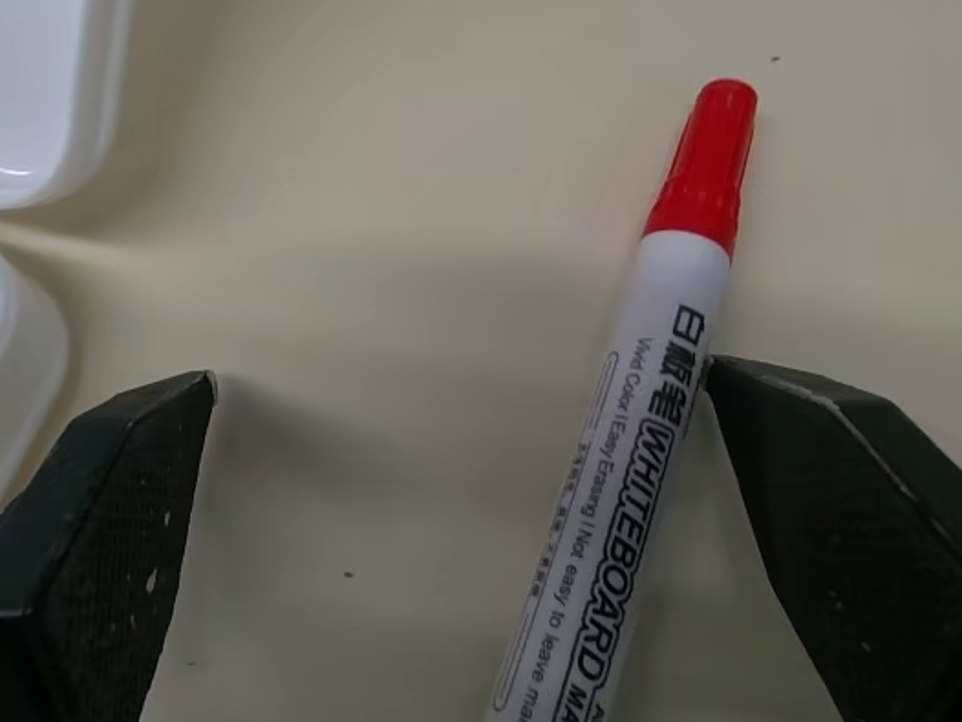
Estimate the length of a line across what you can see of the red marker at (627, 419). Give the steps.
Actual span ≈ 1.2 cm
Edges: (592, 409), (683, 437)
Span in pixels = √((683 - 592)² + (437 - 409)²) = 95 px
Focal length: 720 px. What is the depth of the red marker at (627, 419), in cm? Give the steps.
Depth = focal length × actual span / span in pixels = 720 × 1.2 / 95 = 9.1 cm
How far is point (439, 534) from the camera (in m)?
0.103
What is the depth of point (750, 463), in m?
0.084
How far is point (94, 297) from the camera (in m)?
0.114
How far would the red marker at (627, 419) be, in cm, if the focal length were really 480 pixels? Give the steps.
Depth = focal length × actual span / span in pixels = 480 × 1.2 / 95 = 6.1 cm
